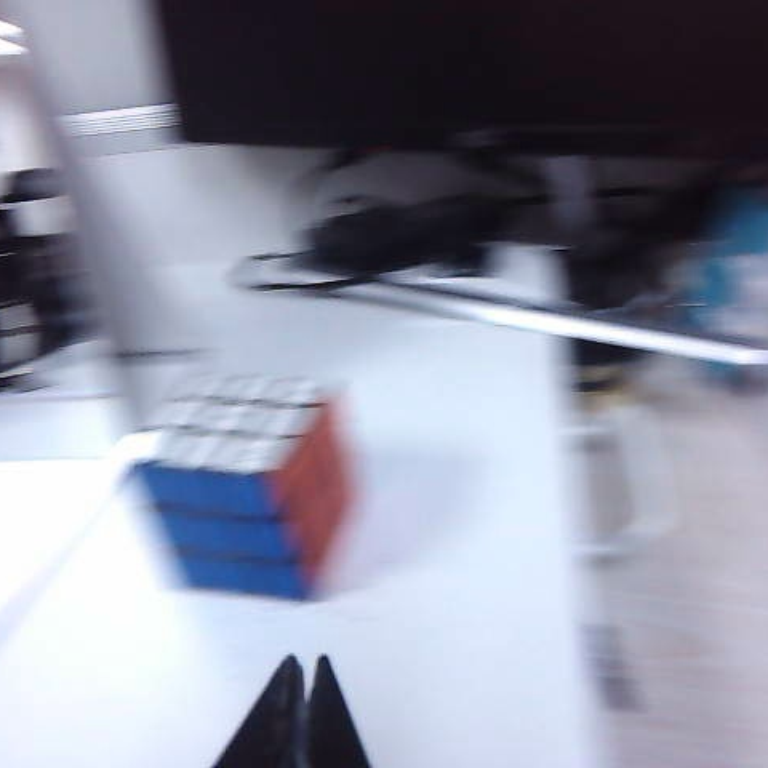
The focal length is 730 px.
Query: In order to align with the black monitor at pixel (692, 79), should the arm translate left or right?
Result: Right for the black monitor at pixel (692, 79).
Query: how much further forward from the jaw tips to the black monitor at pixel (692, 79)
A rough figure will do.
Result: The black monitor at pixel (692, 79): 12in.
